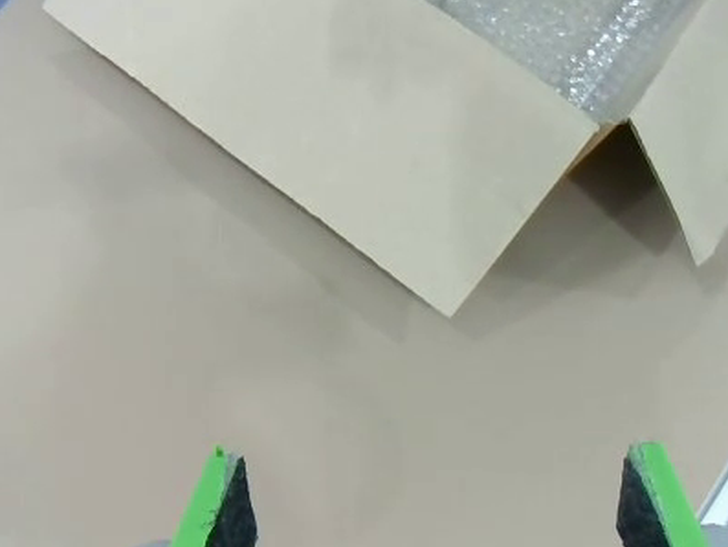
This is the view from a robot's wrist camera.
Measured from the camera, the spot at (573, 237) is 39.9 centimetres away.
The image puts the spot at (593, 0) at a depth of 41.9 centimetres.
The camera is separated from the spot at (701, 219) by 34.6 centimetres.
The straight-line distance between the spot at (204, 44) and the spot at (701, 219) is 30.1 centimetres.
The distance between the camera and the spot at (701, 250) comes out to 35.5 centimetres.
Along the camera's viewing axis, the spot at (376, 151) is 34.4 centimetres out.
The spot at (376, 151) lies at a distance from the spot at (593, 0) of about 21.1 centimetres.
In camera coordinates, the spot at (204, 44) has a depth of 35.8 centimetres.
